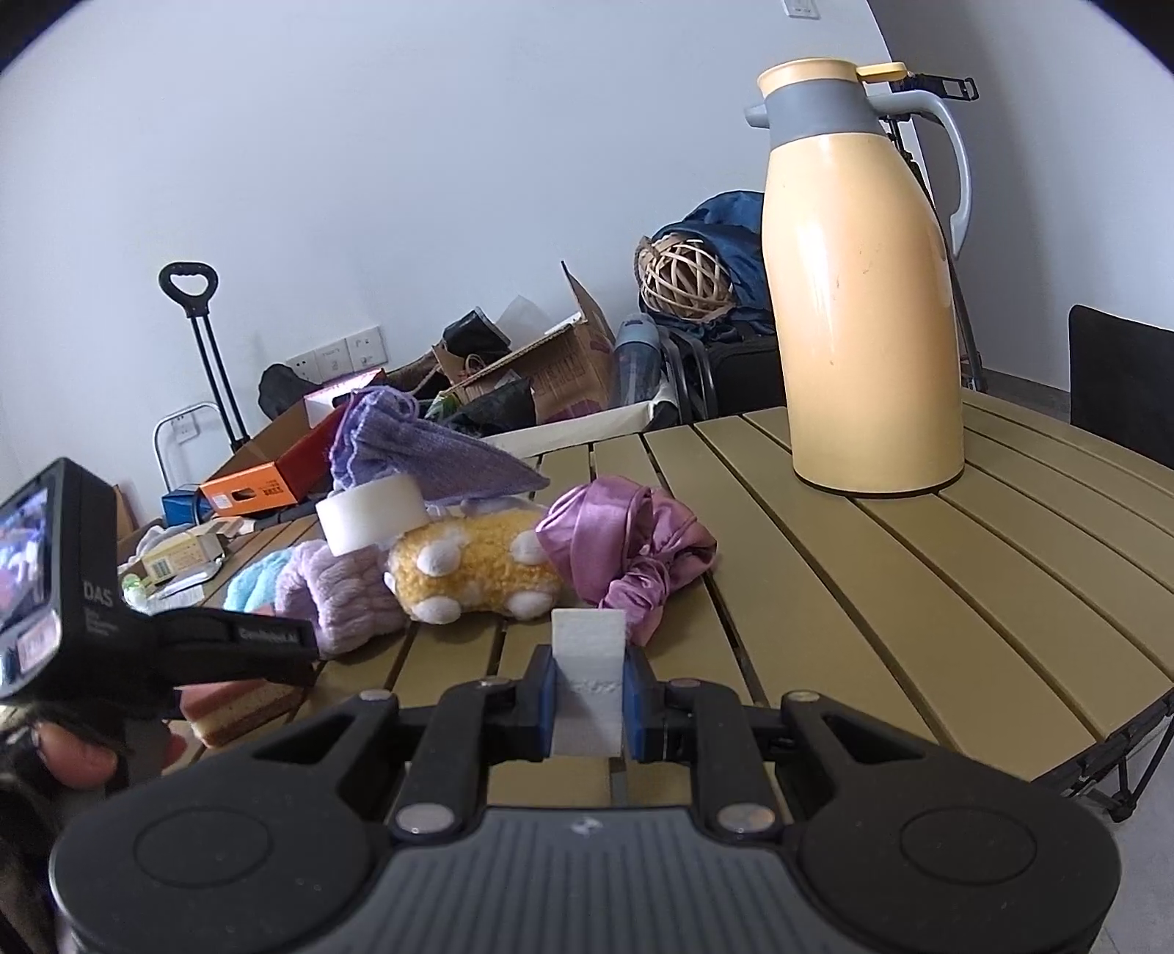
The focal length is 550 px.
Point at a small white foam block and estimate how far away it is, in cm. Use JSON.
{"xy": [589, 654], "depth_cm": 13.2}
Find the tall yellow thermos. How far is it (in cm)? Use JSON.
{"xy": [866, 294], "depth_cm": 28.5}
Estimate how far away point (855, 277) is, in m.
0.285
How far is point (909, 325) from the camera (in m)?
0.285
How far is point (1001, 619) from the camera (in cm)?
19.5
